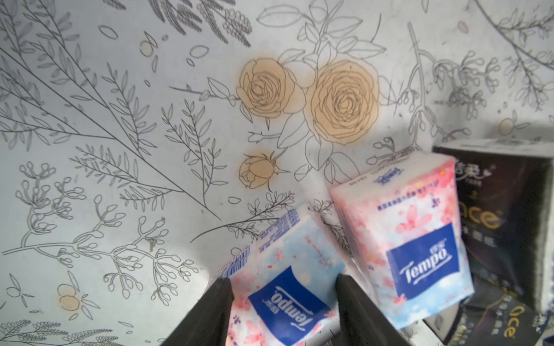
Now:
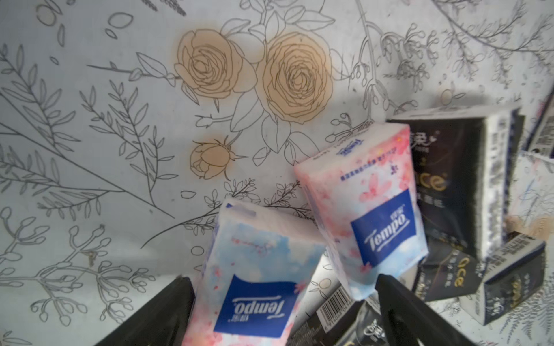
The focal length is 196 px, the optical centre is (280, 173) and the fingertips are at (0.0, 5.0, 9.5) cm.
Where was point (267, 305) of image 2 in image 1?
[297, 312]
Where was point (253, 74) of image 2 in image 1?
[302, 98]
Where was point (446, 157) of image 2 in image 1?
[502, 194]
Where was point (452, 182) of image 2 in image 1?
[507, 221]
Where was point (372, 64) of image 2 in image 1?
[422, 91]
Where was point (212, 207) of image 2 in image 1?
[253, 214]
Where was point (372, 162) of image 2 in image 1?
[411, 193]
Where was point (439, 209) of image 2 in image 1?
[489, 248]
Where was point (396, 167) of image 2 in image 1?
[439, 200]
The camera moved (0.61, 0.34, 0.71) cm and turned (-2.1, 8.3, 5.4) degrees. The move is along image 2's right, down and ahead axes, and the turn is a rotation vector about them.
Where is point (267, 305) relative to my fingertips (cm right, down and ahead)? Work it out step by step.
Same point in image 1: (297, 312)
Lens distortion: small
With the camera's turn undone = (297, 312) rotated by (2.1, -8.3, -5.4) degrees = (281, 300)
Shift in x = 281 - 267 = 14 px
Pixels from centre = 281 - 280 = 1 px
Depth = (focal length * move right - pixels from centre * move ahead) / shift = (196 * 0.61 - 1 * 0.71) / 14 = (119.56 - 0.71) / 14 = 118.85 / 14 = 8.5 cm
Right of the camera: about -0.6 cm
Down from the camera: about 5.4 cm
Offset = (right, down, depth) - fingertips = (-0.6, 5.4, 8.5) - (0.0, 5.0, 9.5) = (-0.6, 0.4, -1.0) cm
Between the fingers? yes
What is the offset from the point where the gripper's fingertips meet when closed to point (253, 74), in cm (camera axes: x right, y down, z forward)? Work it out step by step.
Same point in image 1: (302, 98)
Lens distortion: small, but non-square pixels can throw off triangulation
Estimated depth: about 9.2 cm
Right of the camera: about -1.3 cm
Down from the camera: about -4.4 cm
Offset = (right, down, depth) - fingertips = (-1.3, -4.4, 9.2) - (0.0, 5.0, 9.5) = (-1.3, -9.4, -0.3) cm
Between the fingers? no
